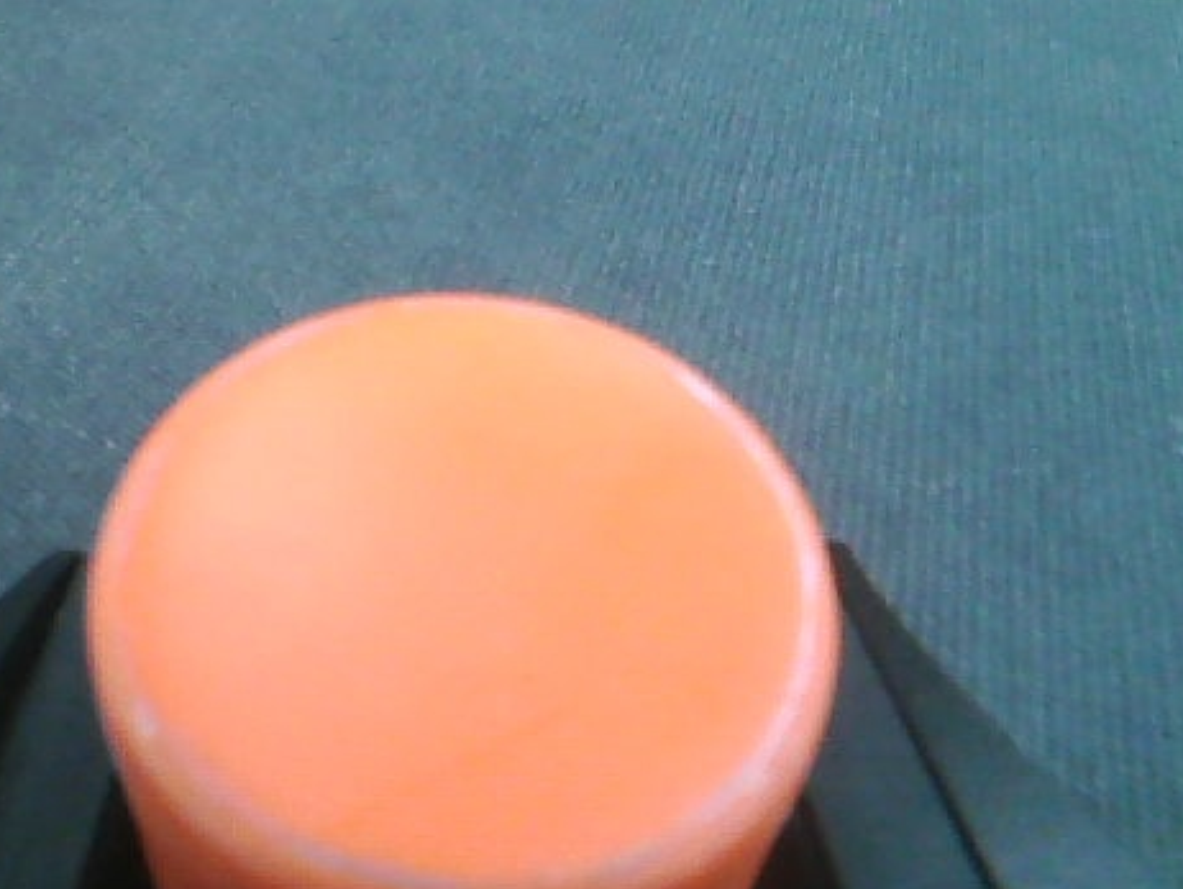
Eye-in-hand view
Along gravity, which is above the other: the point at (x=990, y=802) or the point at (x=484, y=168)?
The point at (x=990, y=802)

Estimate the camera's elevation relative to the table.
14.2 cm

